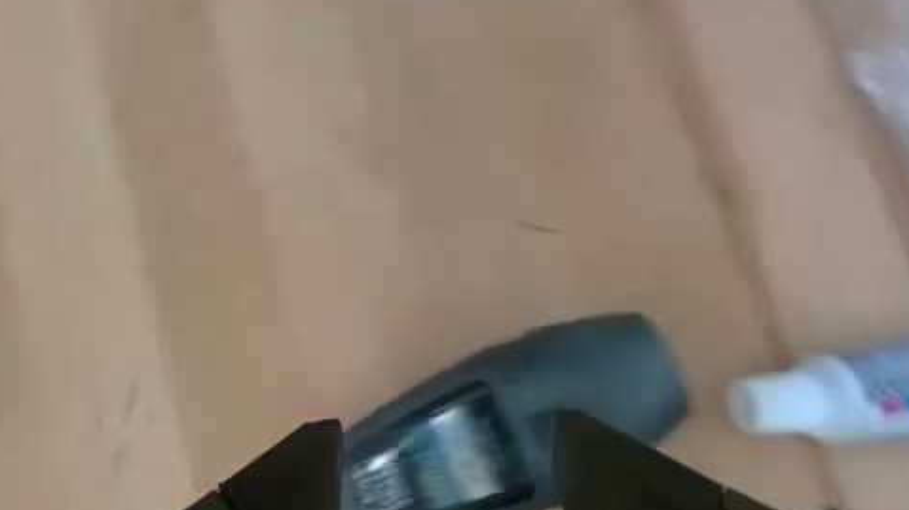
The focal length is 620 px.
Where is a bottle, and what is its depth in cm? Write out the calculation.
Location: (904, 391)
Endpoints: (858, 354), (863, 441)
Size in the image = √((863 - 858)² + (441 - 354)²) = 87 px
Actual size ≈ 2.4 cm
Depth = focal length × actual size / size in the image = 620 × 2.4 / 87 = 17.1 cm
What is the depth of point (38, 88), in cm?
22.5
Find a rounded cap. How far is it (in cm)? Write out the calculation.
Location: (777, 400)
Endpoints: (780, 374), (780, 433)
Size in the image = 433 - 374 = 59 px
Actual size ≈ 1.6 cm
Depth = focal length × actual size / size in the image = 620 × 1.6 / 59 = 16.8 cm
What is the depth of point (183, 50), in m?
0.220
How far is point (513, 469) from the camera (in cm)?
15.4
